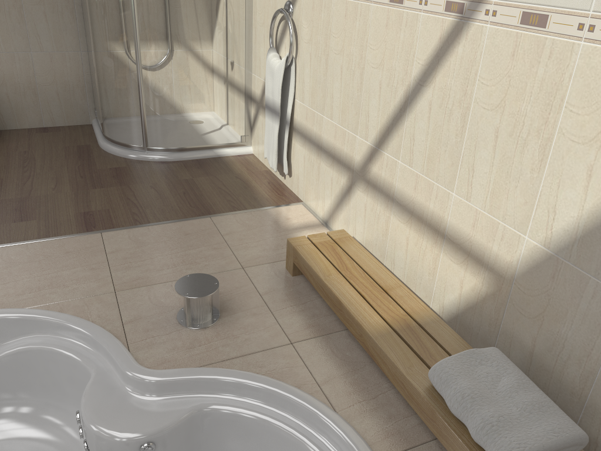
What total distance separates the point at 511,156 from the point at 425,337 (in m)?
0.59

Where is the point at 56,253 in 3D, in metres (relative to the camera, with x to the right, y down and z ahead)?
(-1.01, 0.12, 2.15)

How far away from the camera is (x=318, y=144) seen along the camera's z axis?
2474mm

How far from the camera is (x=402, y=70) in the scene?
1.80 meters

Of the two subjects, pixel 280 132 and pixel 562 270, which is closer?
pixel 562 270

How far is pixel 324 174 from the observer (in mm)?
2465

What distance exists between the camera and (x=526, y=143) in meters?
1.36

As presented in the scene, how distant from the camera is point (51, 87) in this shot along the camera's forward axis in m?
3.53

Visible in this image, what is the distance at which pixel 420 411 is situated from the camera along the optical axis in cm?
138

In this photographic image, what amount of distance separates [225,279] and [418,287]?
74 cm

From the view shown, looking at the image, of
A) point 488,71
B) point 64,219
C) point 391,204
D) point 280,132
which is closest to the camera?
point 488,71

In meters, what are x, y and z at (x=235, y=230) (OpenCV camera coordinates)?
(-0.30, 0.02, 2.42)

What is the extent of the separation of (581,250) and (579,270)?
0.17ft

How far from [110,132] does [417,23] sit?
2.20 metres

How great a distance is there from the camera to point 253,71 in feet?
10.3

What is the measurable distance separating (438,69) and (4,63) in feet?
9.70

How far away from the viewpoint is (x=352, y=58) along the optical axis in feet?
6.85

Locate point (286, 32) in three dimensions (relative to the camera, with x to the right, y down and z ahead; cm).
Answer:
(-7, -97, 262)

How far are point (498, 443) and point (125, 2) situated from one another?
2726mm

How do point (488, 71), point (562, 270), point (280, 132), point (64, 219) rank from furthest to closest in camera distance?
point (280, 132) → point (64, 219) → point (488, 71) → point (562, 270)

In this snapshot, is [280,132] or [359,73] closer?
[359,73]

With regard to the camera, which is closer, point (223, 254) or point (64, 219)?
point (223, 254)

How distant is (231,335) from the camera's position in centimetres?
175
